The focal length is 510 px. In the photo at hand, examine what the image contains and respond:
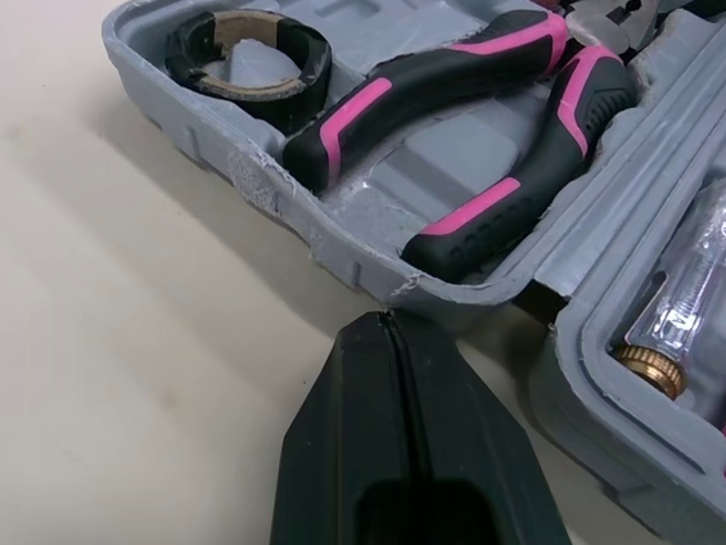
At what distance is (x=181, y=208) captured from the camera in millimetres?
124

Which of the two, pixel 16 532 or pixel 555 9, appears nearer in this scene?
pixel 16 532

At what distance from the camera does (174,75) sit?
128 mm

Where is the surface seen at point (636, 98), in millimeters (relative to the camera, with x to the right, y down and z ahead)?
(79, -50, 148)

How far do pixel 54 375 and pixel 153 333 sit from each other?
20mm

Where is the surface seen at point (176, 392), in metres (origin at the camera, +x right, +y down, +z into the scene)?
(-0.037, 0.024, 0.098)

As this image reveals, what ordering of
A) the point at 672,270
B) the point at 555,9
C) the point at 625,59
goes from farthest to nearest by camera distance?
the point at 555,9 → the point at 625,59 → the point at 672,270

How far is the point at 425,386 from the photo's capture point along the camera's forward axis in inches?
2.77

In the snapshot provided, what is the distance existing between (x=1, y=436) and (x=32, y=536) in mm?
20

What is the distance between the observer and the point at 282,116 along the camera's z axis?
12.7cm

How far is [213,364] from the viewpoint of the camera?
0.102 m

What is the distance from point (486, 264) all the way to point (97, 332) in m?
0.083

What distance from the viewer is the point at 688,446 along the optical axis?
0.267 ft

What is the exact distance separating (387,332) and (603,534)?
5.5cm

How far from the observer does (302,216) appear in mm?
103

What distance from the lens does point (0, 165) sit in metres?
0.125

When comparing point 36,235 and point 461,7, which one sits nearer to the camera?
point 36,235

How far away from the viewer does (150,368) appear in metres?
0.100

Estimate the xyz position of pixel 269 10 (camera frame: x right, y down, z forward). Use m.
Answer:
(-0.029, -0.080, 0.154)

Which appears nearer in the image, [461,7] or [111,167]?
[111,167]

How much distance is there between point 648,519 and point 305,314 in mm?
75

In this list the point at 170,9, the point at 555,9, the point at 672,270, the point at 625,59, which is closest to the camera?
the point at 672,270

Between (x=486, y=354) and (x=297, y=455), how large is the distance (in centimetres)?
5.9
